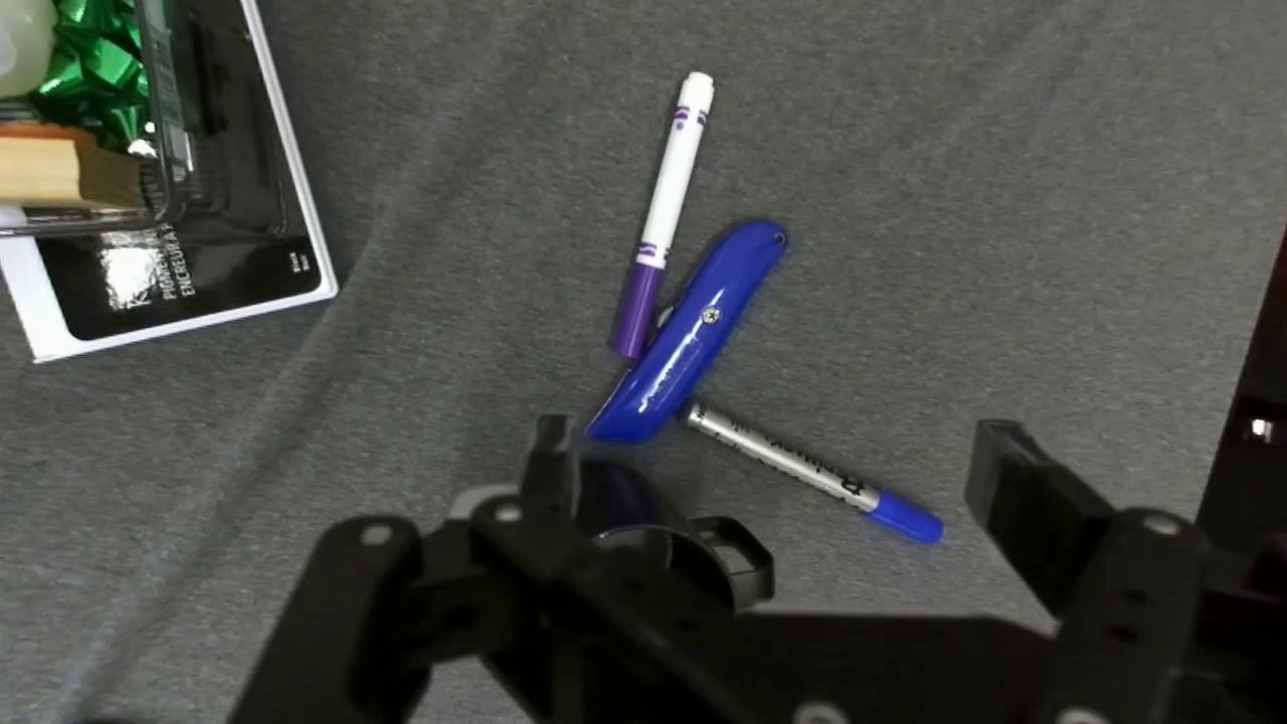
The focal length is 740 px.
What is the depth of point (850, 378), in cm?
40.7
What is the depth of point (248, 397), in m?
0.334
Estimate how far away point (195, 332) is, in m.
0.326
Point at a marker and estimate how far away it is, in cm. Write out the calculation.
Position in the image: (699, 86)
Edge pixels: (626, 357), (701, 73)
Size in pixels = sqrt((701 - 626)^2 + (357 - 73)^2) = 294 px
Physical size: about 14.0 cm
Distance = focal length * physical size / size in pixels = 740 * 14.0 / 294 = 35.2 cm
